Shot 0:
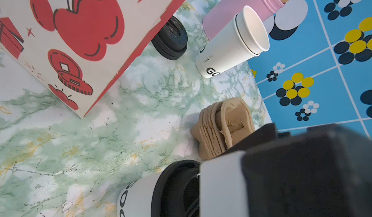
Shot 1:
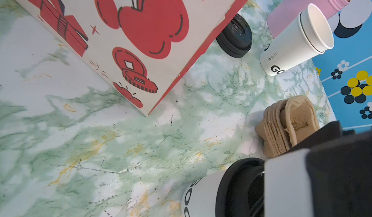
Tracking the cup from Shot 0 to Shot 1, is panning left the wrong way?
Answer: yes
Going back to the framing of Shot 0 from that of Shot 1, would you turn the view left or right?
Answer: right
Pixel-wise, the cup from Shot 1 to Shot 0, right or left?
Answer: left
